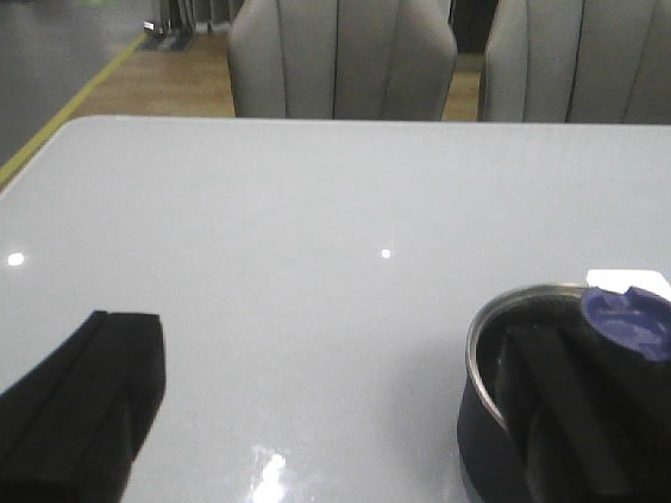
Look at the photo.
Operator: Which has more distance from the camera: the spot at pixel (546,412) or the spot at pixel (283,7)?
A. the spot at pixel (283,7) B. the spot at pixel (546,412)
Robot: A
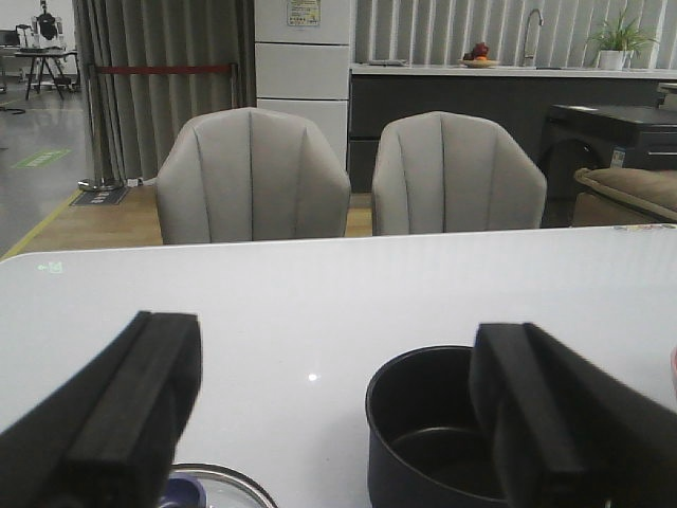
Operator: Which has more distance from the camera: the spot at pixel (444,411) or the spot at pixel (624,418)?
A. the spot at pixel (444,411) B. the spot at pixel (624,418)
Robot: A
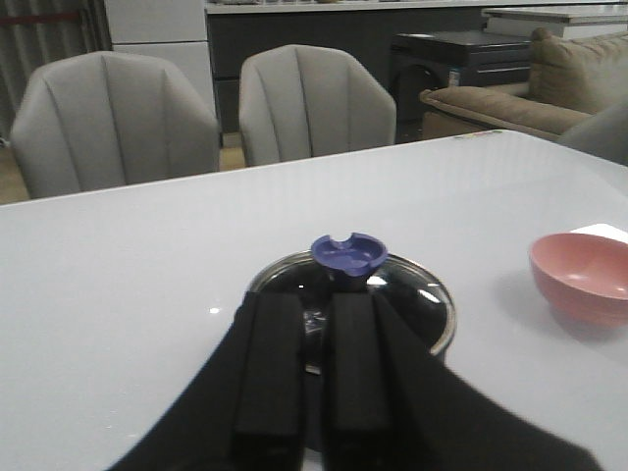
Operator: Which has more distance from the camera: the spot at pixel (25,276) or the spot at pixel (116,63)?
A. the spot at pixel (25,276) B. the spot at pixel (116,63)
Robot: B
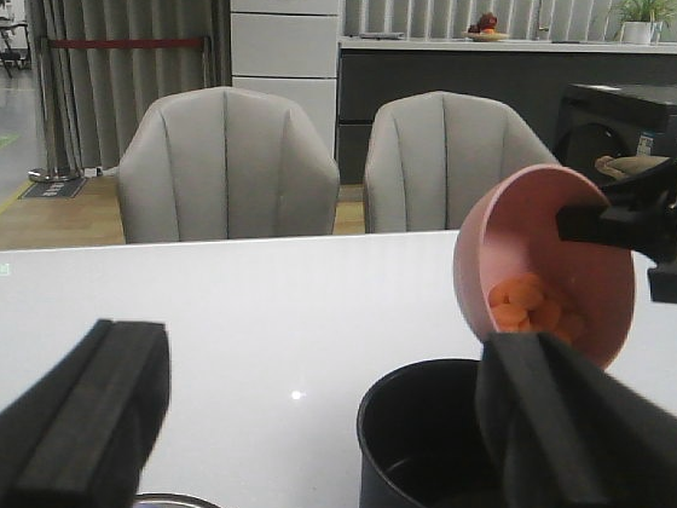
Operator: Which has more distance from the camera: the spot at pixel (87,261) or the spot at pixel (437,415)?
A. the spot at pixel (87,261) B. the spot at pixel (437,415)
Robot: A
